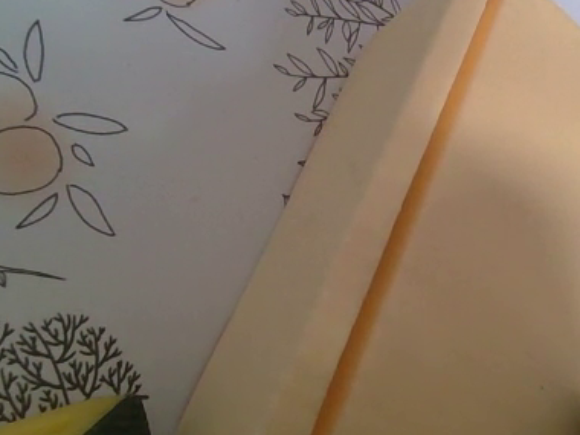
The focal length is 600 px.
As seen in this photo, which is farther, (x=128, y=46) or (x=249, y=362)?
(x=128, y=46)

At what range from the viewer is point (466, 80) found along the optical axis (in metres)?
0.09

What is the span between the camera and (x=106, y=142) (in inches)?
4.13

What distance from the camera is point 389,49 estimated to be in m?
0.11

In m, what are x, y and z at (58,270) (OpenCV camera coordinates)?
(-0.037, 0.008, 0.100)

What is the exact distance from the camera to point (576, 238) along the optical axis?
9.2cm

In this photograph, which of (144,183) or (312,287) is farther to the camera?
(144,183)

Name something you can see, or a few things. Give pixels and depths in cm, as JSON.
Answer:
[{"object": "paper box", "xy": [550, 219], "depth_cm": 9.0}]

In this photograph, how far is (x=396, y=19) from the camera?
0.11m

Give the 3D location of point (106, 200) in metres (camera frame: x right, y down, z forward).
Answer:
(-0.031, -0.003, 0.104)

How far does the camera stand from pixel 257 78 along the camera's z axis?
11.7 cm

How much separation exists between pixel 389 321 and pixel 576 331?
0.03 m

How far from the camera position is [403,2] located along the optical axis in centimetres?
13.4

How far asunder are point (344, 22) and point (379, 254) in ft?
0.22

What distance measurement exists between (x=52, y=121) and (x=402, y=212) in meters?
0.06

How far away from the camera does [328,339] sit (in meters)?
0.08

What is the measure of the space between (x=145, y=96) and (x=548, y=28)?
71mm
